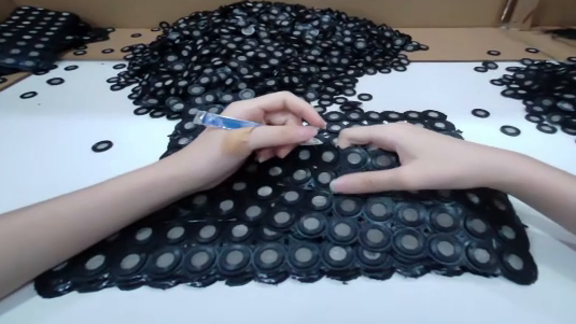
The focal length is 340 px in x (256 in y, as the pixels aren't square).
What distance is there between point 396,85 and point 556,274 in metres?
0.29

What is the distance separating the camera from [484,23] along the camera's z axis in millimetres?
536

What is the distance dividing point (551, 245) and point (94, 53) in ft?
2.17

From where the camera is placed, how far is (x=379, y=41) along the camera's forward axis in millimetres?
475

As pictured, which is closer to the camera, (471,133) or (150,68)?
(471,133)

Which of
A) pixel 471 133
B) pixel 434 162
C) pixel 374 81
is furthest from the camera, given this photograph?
pixel 374 81

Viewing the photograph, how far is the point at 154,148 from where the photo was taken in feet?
1.20

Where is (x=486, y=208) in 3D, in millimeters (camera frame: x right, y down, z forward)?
(145, 43, 261)

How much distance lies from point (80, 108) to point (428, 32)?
560 millimetres

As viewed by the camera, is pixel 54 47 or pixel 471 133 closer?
pixel 471 133

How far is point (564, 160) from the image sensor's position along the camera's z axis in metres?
0.31

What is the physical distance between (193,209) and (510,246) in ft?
0.74

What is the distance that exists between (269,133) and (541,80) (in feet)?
1.20

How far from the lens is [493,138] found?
33.9 cm

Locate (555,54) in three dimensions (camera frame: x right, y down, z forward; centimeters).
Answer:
(41.3, -20.9, 45.3)

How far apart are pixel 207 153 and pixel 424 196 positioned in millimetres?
163

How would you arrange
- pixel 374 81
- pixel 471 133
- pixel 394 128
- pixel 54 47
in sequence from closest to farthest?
pixel 394 128 → pixel 471 133 → pixel 374 81 → pixel 54 47

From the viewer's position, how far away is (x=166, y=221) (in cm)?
28.6

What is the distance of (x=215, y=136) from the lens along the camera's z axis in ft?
0.84

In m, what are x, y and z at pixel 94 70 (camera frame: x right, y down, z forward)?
(-0.297, -0.184, 0.505)

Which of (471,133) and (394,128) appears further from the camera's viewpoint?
(471,133)

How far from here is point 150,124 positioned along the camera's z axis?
0.39 meters

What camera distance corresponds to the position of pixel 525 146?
32.7 cm
